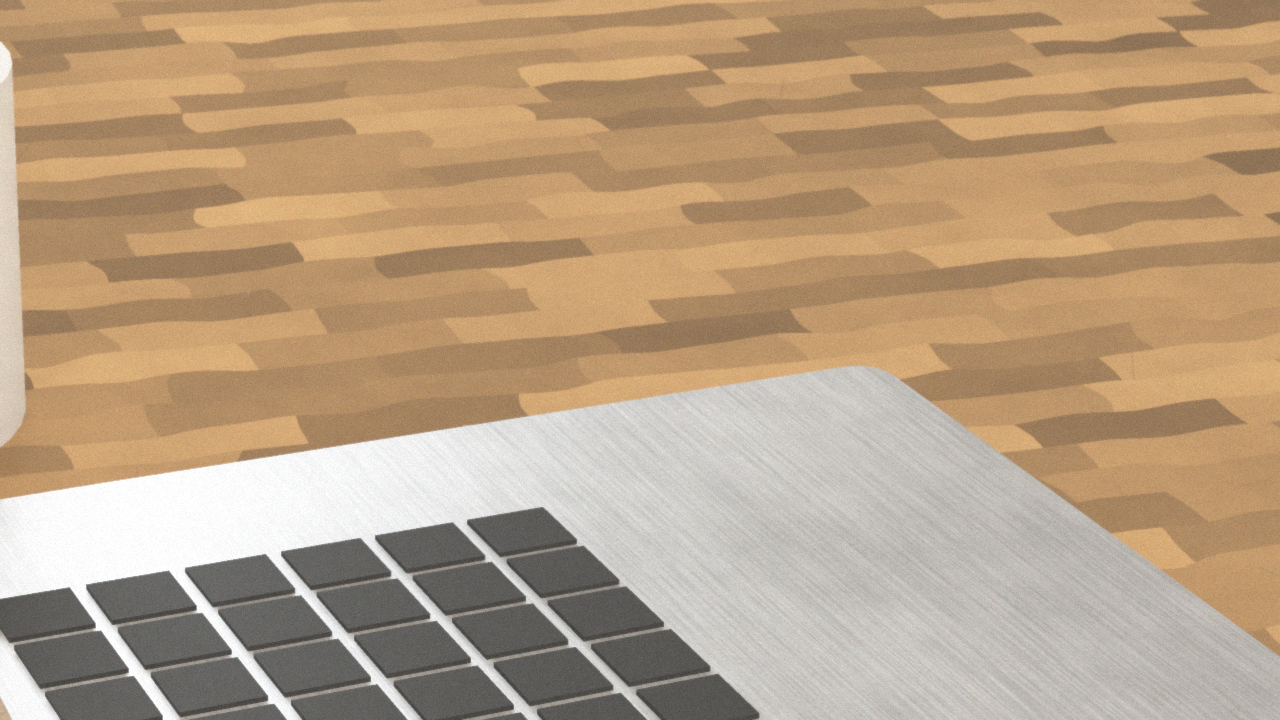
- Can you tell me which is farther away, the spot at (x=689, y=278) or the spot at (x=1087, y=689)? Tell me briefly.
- It would be the spot at (x=689, y=278).
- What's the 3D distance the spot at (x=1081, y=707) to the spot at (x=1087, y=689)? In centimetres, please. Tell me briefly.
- approx 0.7 cm
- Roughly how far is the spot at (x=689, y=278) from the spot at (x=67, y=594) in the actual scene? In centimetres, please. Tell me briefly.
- 23.6 cm or so.
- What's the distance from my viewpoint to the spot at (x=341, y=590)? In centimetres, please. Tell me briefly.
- The camera is 64.6 cm from the spot at (x=341, y=590).
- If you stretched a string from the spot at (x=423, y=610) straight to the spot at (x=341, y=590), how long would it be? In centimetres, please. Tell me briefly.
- Looks like 1.7 cm.
